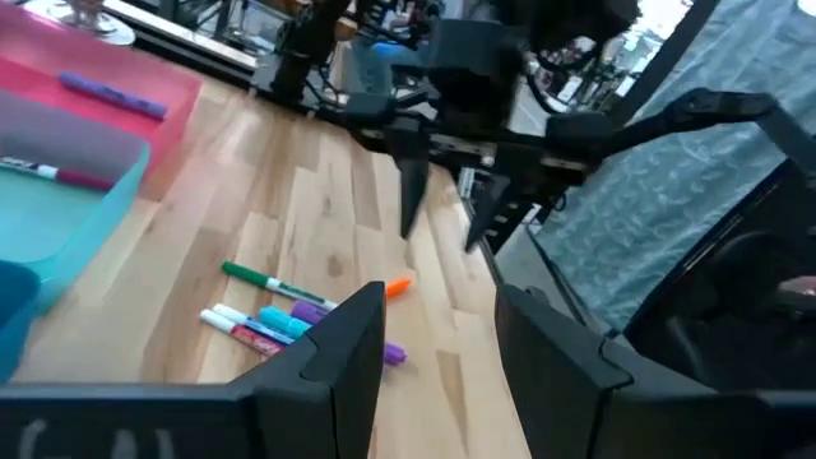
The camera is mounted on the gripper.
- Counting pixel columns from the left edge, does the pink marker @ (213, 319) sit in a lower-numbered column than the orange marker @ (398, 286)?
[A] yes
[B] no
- [A]
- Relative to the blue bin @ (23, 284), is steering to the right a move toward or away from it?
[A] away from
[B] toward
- [A]
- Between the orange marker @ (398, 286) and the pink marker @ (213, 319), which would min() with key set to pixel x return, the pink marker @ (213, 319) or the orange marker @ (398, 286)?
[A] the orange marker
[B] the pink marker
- [B]
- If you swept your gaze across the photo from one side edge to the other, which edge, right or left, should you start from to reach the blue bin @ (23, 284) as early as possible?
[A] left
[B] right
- [A]
